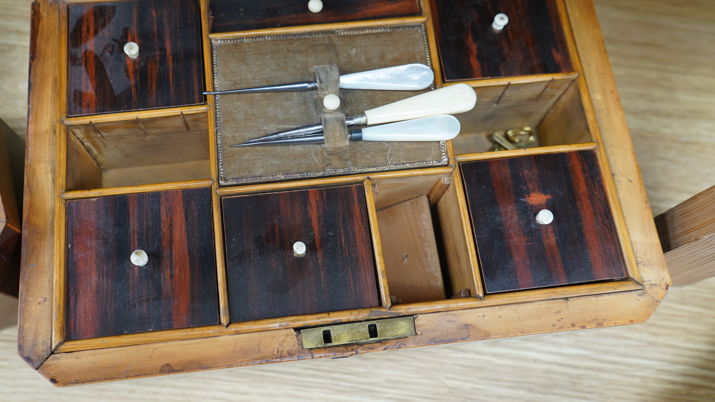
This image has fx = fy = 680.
how far the spot at pixel (x=337, y=117) from the beige velvet panel at (x=301, y=104)
=> Approx. 1.8 cm.
Estimate, in the real 3D scene, the distance from the small lidded compartment at (x=313, y=7) to the square lidded compartment at (x=531, y=239).
=> Approx. 13.8 cm.
Determine the distance from the light wood box frame at (x=281, y=332) to the spot at pixel (x=703, y=289).
=> Approx. 22.6 cm.
For this image, determine the depth of the small lidded compartment at (x=313, y=7).
=> Approx. 30.6 cm.
How far does the camera sit from the square lidded compartment at (x=531, y=239)?
=> Approx. 27.9 cm.
distance camera the mother-of-pearl handled tool at (x=399, y=110)
=> Approx. 28.3 cm.
The beige velvet panel at (x=301, y=104) is how far from the camera?
=> Approx. 29.3 cm.
